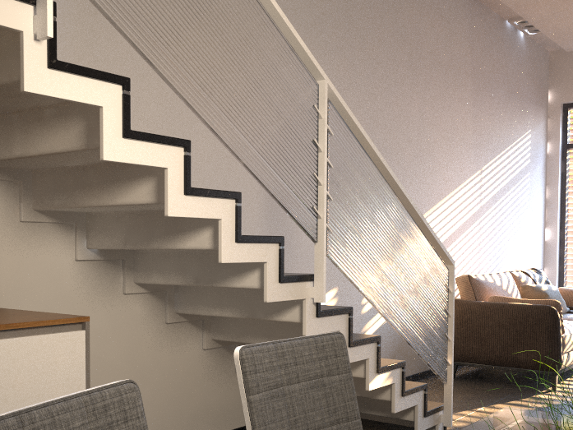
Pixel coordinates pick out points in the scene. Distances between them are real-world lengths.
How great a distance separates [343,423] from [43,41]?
4.58 ft

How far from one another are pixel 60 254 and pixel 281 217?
1.73 m

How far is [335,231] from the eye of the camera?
3388 mm

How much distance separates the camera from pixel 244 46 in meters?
2.87

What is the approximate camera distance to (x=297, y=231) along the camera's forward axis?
4807 millimetres

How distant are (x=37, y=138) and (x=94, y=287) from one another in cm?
100

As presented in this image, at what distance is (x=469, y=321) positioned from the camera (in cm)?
623

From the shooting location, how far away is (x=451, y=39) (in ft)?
22.6

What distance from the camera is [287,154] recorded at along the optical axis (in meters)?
3.08

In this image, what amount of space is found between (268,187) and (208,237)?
0.32 meters

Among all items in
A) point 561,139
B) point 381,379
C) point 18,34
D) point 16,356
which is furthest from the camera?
point 561,139

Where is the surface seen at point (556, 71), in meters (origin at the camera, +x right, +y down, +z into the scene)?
(3.28, -1.73, 9.27)

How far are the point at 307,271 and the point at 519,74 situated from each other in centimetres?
468

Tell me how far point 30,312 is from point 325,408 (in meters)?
1.43

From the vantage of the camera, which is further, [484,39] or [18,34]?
[484,39]

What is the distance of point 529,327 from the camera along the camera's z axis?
19.5ft

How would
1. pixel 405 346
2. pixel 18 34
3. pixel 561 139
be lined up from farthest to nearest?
pixel 561 139 > pixel 405 346 > pixel 18 34

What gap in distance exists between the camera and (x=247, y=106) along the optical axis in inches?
113

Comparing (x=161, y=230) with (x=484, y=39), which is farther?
(x=484, y=39)

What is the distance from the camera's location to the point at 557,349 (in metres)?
5.85

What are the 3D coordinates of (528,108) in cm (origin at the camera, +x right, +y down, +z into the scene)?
(276, -120, 867)

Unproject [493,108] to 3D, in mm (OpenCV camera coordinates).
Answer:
(2125, -1087, 7758)

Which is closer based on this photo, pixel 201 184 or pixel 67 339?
pixel 67 339
